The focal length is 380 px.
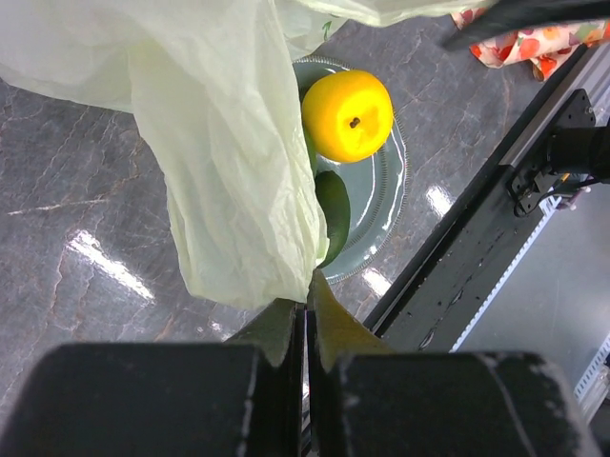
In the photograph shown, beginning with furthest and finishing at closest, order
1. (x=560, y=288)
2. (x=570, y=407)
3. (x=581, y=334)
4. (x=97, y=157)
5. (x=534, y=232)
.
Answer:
1. (x=581, y=334)
2. (x=560, y=288)
3. (x=534, y=232)
4. (x=97, y=157)
5. (x=570, y=407)

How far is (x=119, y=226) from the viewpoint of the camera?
307 mm

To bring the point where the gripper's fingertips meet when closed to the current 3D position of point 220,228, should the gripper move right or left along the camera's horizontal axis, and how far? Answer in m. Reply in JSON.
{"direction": "left", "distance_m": 0.030}

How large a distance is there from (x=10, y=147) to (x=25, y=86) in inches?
1.76

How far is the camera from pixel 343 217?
0.333 meters

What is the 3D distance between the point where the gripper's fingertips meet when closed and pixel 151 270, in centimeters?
22.3

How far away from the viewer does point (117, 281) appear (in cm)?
31.3

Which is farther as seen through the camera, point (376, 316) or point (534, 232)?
point (534, 232)

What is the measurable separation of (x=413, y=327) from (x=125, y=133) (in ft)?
1.271

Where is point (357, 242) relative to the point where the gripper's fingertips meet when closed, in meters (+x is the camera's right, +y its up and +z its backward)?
(0.052, 0.005, -0.249)

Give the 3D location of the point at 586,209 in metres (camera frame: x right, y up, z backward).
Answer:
(0.455, 0.033, -0.609)

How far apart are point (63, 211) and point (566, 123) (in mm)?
628

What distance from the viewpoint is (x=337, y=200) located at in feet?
1.098

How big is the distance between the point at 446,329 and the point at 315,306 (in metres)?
0.451

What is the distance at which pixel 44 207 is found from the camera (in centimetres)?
28.1

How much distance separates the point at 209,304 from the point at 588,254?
64.1 cm

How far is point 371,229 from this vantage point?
403 millimetres

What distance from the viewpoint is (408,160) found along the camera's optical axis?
428mm

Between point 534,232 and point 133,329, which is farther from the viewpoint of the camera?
point 534,232

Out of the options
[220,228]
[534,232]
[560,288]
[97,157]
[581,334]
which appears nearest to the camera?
[220,228]

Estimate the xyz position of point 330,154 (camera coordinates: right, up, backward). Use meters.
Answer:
(0.017, 0.063, -0.315)

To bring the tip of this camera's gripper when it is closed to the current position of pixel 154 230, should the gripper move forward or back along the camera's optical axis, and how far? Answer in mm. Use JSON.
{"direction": "forward", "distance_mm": 170}

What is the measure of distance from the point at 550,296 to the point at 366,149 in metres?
0.484

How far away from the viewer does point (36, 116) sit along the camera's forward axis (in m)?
0.270

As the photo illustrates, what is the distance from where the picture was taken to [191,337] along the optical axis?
1.149ft

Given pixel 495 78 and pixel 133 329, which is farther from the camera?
pixel 495 78

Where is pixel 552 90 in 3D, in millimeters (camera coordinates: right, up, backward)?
(347, 200, -530)
